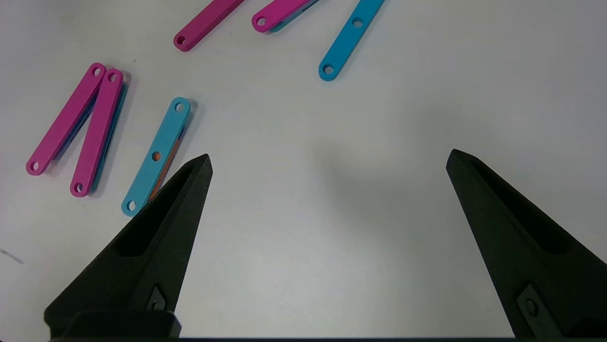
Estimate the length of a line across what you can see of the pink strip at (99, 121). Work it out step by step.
Physical span ≈ 12.8 cm
Opposite edges: (78, 196), (115, 69)
Span in pixels = √((115 - 78)² + (196 - 69)²) = 132 px
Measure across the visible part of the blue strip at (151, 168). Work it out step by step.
Physical span ≈ 11.8 cm
Opposite edges: (129, 215), (185, 99)
Span in pixels = √((185 - 129)² + (215 - 99)²) = 129 px
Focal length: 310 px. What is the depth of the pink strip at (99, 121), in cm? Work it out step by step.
Depth = focal length · physical span / span in pixels = 310 · 12.8 / 132 = 30.1 cm
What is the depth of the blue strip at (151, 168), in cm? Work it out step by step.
Depth = focal length · physical span / span in pixels = 310 · 11.8 / 129 = 28.4 cm
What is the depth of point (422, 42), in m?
0.27
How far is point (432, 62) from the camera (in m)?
0.27
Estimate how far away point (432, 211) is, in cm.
24.9
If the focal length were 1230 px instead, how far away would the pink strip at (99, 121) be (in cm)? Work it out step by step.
Depth = focal length · physical span / span in pixels = 1230 · 12.8 / 132 = 119.3 cm
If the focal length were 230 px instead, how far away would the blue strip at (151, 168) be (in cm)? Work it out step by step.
Depth = focal length · physical span / span in pixels = 230 · 11.8 / 129 = 21.0 cm
